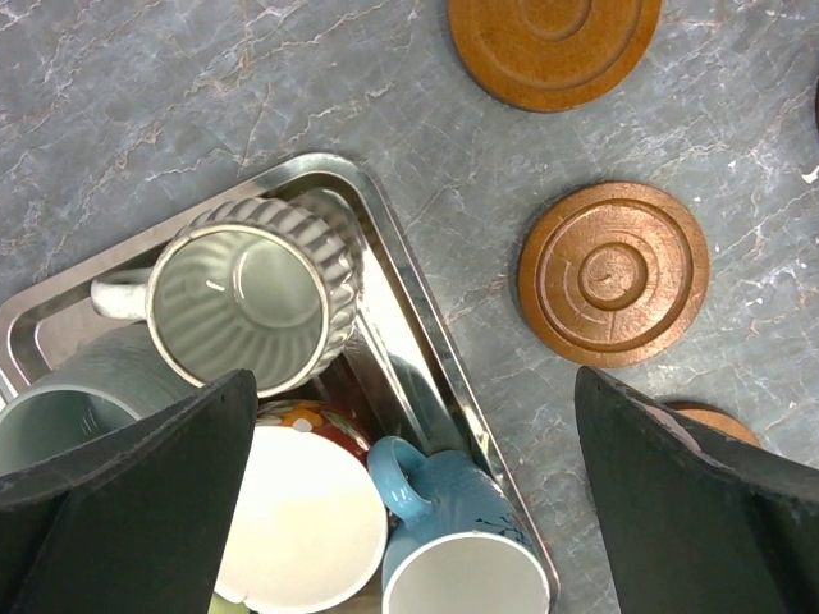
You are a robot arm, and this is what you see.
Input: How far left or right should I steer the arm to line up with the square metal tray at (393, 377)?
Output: 1.4 centimeters left.
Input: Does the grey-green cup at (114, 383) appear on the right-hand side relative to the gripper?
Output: No.
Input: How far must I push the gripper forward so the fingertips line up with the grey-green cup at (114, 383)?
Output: 6.2 centimeters.
